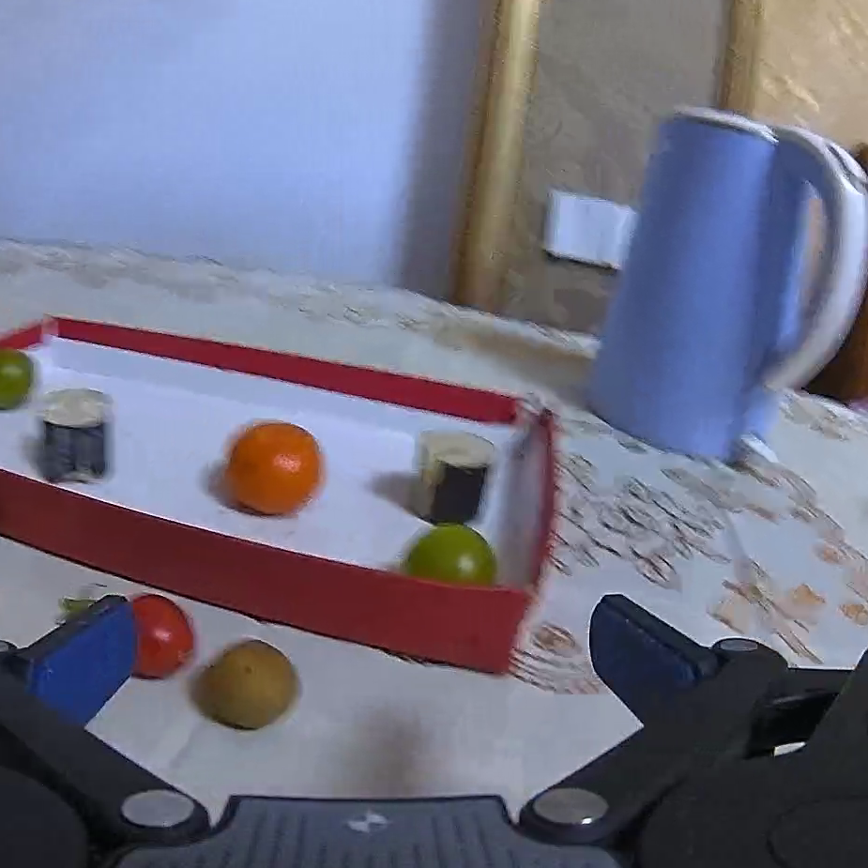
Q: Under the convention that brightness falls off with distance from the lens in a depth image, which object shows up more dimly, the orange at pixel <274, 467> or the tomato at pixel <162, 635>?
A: The orange
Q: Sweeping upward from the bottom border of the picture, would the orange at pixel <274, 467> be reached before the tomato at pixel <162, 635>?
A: No
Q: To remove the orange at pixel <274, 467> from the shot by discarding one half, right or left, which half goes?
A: Left
